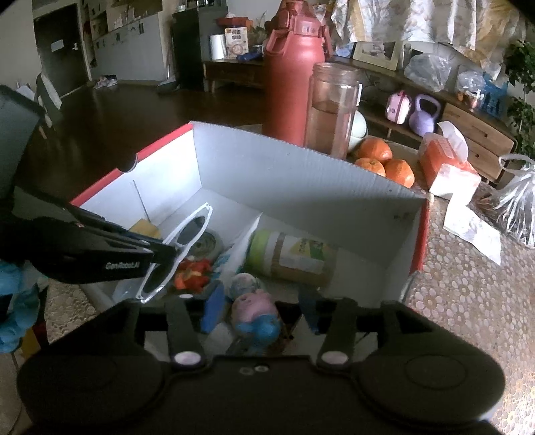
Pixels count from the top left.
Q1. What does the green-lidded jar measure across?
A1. 4.0 cm

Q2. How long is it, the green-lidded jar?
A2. 8.1 cm

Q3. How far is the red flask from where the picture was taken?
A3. 28.6 cm

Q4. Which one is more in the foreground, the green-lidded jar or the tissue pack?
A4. the green-lidded jar

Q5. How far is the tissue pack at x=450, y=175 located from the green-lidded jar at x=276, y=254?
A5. 33.3 cm

